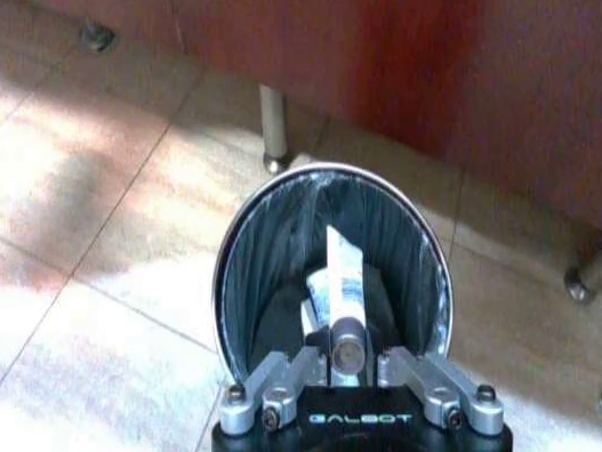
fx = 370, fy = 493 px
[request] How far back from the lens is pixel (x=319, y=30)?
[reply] The depth is 18.6 inches.
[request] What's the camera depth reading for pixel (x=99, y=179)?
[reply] Estimated at 28.6 inches.
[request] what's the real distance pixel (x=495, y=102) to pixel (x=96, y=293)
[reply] About 25.0 inches apart.
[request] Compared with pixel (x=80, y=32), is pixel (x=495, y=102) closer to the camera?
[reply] yes
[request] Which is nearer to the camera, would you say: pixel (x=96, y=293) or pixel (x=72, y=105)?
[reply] Pixel (x=96, y=293) is in front.
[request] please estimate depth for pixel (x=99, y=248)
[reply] The camera is 26.4 inches from pixel (x=99, y=248).
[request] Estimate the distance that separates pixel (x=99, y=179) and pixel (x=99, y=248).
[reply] The distance is about 4.5 inches.
